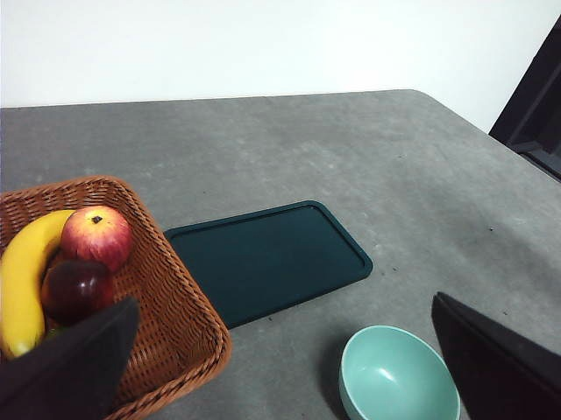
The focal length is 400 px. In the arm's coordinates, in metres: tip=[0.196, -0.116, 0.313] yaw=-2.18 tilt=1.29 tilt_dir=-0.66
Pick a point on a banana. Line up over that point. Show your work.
Banana: pixel (22, 272)
Going straight down, the gripper lands: below the picture
Offset right in the picture ≈ -0.215 m
Offset up in the picture ≈ 0.190 m
Picture right, in the arm's axes = (cos(yaw), sin(yaw)) = (cos(-2.18), sin(-2.18)) = (-0.572, -0.820)
Picture up, in the arm's axes = (-sin(yaw), cos(yaw)) = (0.820, -0.572)
Move = offset right × picture right + offset up × picture up = -0.215 × (-0.572, -0.820) + 0.190 × (0.820, -0.572) = (0.279, 0.068) m
New position = tip + move = (0.196, -0.116) + (0.279, 0.068) = (0.475, -0.048) m
Distance to move = √(0.279² + 0.068²) = 0.287 m
Lined up already (within 0.02 m)? 0.287 ≥ 0.02, so no
